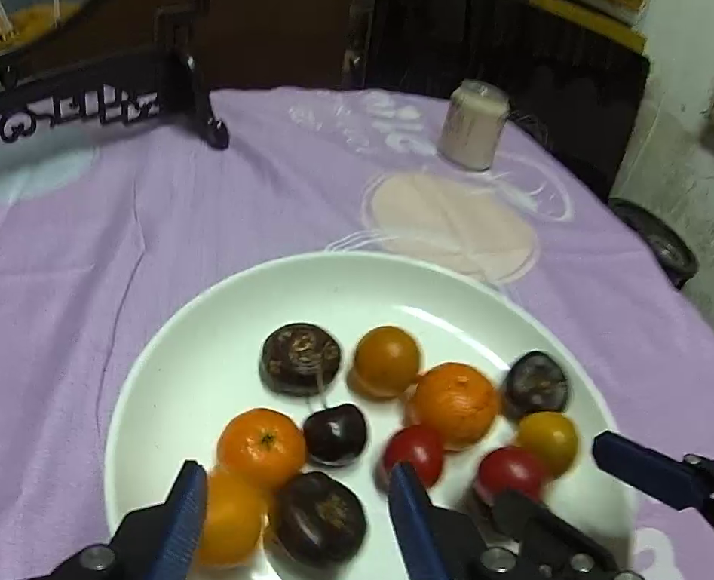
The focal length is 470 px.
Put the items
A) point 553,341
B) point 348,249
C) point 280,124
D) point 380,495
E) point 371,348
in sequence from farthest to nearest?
point 280,124 > point 348,249 > point 553,341 > point 371,348 > point 380,495

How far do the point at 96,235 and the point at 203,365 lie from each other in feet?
0.540

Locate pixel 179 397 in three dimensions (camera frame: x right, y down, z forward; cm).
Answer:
(-8.2, 4.9, 20.1)

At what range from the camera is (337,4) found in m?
0.976

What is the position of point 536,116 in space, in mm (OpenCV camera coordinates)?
(534, -517, 1227)

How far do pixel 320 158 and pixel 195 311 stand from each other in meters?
0.265

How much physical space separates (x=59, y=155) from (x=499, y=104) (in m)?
0.456

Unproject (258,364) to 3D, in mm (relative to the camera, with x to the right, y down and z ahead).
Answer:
(-51, 38, 235)

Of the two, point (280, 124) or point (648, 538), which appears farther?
point (280, 124)

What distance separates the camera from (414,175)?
1.472ft

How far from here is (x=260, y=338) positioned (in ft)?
0.800

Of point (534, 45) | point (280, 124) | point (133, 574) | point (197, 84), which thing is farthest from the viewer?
point (534, 45)

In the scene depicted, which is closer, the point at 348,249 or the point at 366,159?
the point at 348,249

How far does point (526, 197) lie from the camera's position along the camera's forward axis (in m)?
0.466

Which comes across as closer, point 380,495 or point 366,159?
point 380,495

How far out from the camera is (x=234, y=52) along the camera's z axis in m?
0.973

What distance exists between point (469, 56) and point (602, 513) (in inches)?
45.04

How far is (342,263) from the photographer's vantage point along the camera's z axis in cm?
27.5

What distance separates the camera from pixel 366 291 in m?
0.279

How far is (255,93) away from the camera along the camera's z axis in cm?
55.3

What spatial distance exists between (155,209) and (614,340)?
37.5 centimetres

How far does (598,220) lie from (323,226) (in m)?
0.318

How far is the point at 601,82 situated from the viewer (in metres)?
1.200
